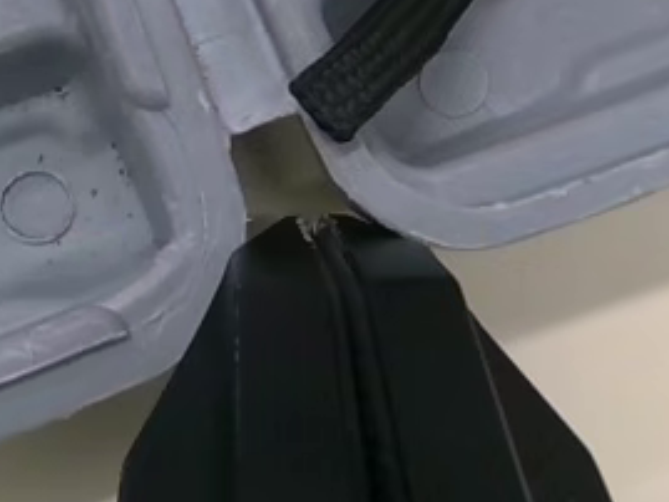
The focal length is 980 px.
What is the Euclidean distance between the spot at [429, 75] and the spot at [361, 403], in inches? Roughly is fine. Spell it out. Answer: two inches
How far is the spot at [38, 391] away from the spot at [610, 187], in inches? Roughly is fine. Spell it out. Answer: two inches
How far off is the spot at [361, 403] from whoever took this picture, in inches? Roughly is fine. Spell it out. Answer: three inches
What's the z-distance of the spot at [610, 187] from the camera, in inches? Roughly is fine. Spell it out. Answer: four inches
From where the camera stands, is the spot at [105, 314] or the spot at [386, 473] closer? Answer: the spot at [386, 473]
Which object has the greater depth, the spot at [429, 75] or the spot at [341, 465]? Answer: the spot at [429, 75]
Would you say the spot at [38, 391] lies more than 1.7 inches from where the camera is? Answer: yep
